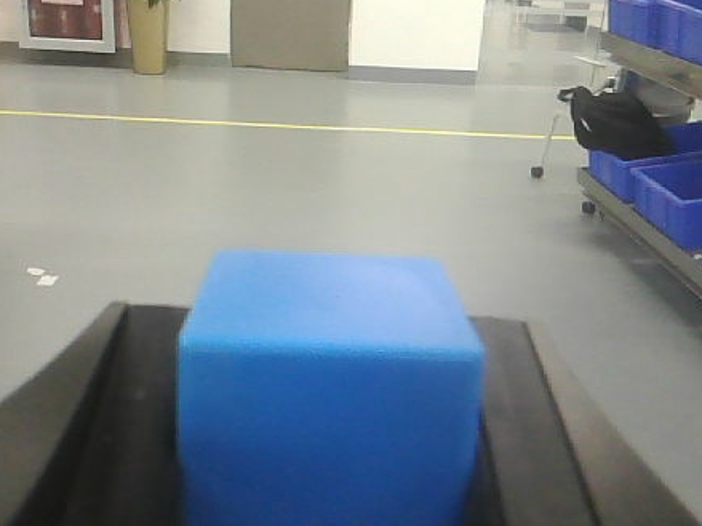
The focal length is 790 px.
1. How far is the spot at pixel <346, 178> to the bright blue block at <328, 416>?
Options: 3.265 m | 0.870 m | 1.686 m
3.265 m
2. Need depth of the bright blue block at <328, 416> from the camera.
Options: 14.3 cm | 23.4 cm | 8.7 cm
8.7 cm
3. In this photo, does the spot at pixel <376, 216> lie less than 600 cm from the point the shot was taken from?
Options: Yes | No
Yes
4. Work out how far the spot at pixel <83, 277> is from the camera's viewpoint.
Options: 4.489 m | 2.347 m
2.347 m
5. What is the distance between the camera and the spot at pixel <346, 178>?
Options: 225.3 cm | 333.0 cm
333.0 cm
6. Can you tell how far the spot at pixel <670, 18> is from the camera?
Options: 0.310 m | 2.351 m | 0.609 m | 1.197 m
2.351 m
